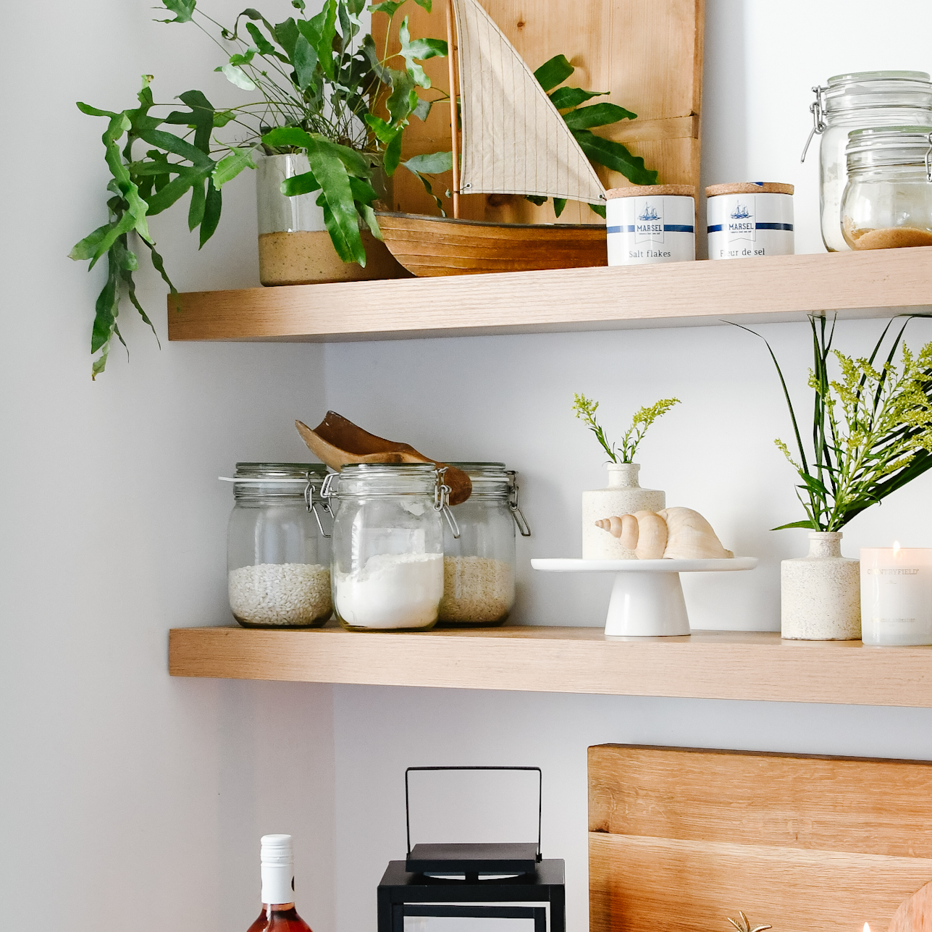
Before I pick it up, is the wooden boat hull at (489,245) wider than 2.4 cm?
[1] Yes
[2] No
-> [1] Yes
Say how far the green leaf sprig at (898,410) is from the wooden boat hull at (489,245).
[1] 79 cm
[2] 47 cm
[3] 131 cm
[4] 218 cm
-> [2] 47 cm
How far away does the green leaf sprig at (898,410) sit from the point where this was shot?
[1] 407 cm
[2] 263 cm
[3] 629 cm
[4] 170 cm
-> [2] 263 cm
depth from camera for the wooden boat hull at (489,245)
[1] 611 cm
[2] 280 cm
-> [2] 280 cm
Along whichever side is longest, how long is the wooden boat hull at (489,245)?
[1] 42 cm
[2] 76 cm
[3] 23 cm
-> [3] 23 cm
